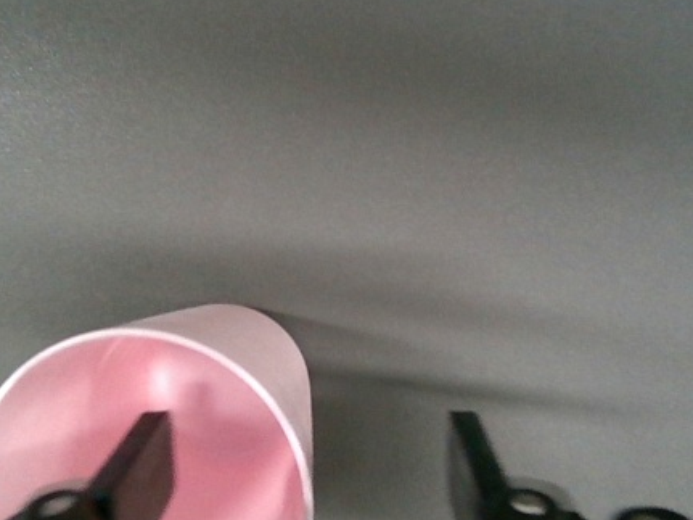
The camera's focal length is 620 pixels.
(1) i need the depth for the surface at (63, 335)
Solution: Estimated at 0.219 m.
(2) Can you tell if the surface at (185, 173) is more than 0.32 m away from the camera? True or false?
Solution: false
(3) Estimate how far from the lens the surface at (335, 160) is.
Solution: About 0.210 m.
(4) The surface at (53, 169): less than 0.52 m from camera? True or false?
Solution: true
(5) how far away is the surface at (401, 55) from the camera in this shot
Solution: The camera is 0.206 m from the surface at (401, 55).
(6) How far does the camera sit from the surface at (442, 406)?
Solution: About 0.217 m from the camera.
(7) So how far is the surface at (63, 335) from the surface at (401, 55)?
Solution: Roughly 0.152 m in a straight line.
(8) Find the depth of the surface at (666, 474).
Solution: About 0.216 m from the camera.
